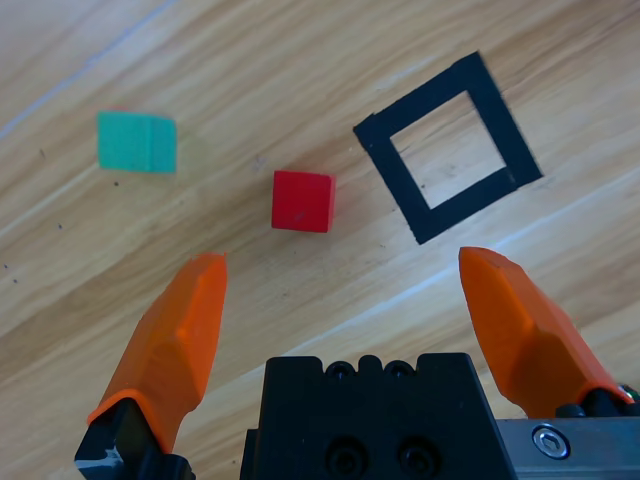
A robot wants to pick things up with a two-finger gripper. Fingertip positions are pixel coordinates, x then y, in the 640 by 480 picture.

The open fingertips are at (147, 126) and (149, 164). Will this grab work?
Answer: No

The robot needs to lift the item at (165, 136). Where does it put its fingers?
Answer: [[142, 195], [149, 89]]

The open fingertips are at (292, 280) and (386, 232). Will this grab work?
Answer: No

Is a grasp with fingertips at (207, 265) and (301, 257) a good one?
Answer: No

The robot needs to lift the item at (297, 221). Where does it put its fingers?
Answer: [[268, 195], [348, 203]]

